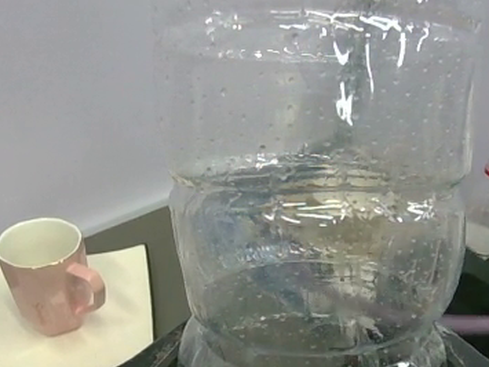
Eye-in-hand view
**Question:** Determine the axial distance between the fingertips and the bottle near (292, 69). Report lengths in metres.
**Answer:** 0.006 metres

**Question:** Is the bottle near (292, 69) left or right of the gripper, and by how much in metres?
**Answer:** Left by 0.004 metres

